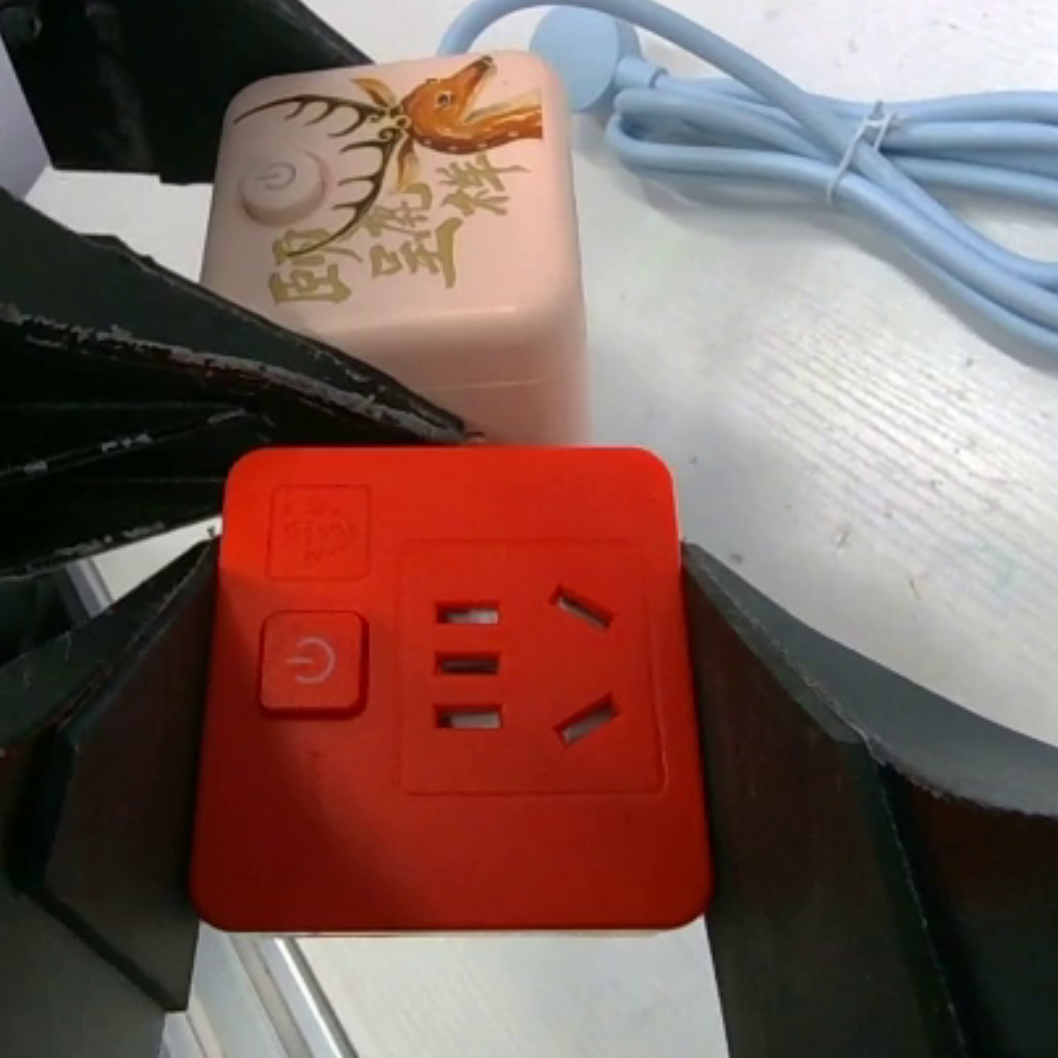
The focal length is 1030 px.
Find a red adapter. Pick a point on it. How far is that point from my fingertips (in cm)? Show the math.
Where the fingertips would meet: pixel (454, 570), depth ≈ 14.9 cm
Red adapter: pixel (451, 729), depth ≈ 12.3 cm
Ahead = object depth − fingertip depth = 12.3 − 14.9 = -2.6 cm
Right of the fingertips ≈ 0.0 cm
Down from the fingertips ≈ 1.6 cm
Total distance = √(ahead² + right² + down²) = √((-2.6)² + 0.0² + 1.6²) = 3.1 cm
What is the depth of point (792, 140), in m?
0.302
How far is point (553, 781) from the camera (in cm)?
12.1
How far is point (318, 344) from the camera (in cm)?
14.4
